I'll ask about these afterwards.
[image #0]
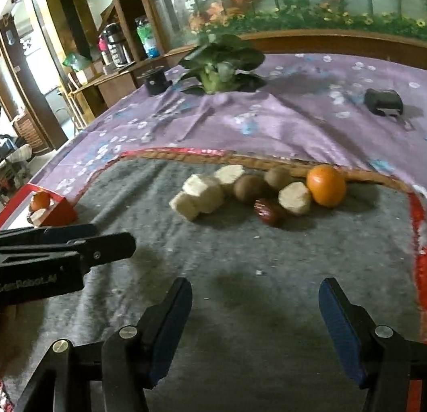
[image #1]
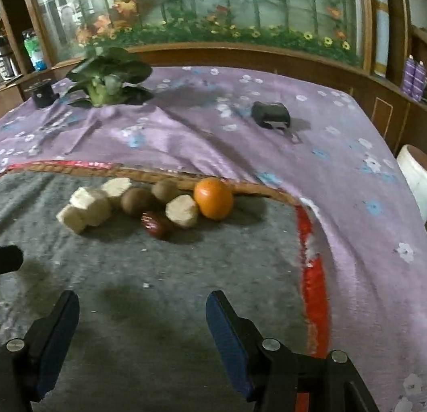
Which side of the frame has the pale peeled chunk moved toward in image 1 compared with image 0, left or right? left
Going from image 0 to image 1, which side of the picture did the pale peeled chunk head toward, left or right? left
